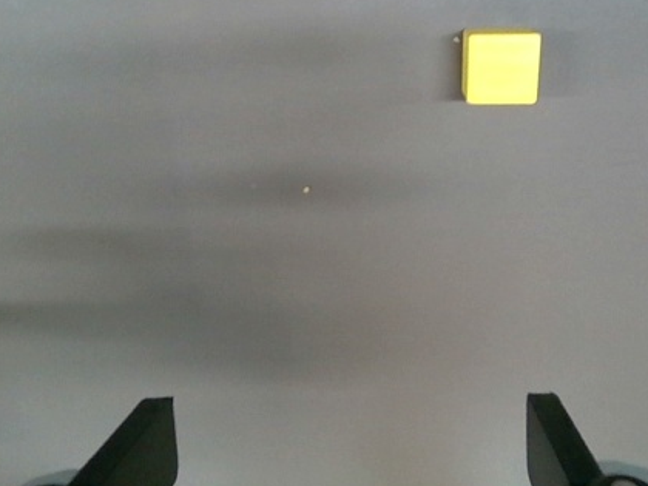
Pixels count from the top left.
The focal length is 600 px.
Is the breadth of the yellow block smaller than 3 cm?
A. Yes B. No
B
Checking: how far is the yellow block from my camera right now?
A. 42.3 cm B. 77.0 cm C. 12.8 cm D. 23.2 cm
A
